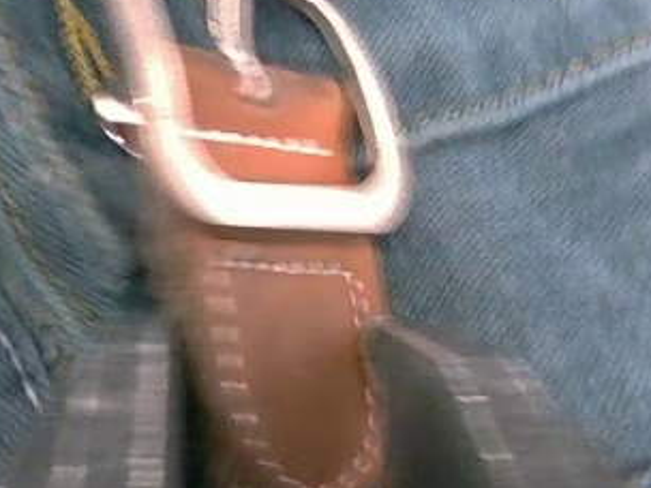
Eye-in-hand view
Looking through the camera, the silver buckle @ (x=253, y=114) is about 10.9 centimetres away.
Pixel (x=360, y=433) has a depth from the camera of 9.7 centimetres.
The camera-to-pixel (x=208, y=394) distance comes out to 8.9 centimetres.
